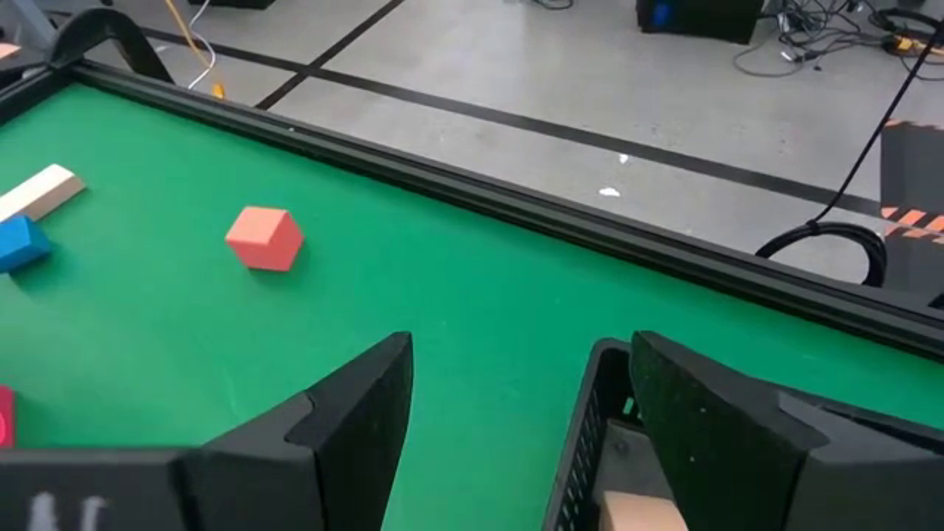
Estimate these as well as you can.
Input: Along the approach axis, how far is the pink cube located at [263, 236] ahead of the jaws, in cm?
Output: 18.2cm in the pointing direction.
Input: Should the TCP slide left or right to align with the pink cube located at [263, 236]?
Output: Pretty sure it's left.
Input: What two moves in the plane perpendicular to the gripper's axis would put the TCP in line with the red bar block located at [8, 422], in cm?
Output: It's 26.6cm to the left and 11.4cm down in the gripper's frame.
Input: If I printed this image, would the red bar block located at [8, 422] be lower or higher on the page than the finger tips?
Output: In the image, the red bar block located at [8, 422] appears lower than the finger tips.
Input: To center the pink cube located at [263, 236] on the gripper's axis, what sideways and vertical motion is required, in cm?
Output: The alignment correction needed for the pink cube located at [263, 236] in the tool frame is 14.0cm to the left and 2.8cm down.
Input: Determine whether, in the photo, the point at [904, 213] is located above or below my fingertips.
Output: The point at [904, 213] appears above the fingertips in the photo.
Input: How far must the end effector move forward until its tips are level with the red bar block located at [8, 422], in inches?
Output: Something like 4.6in.
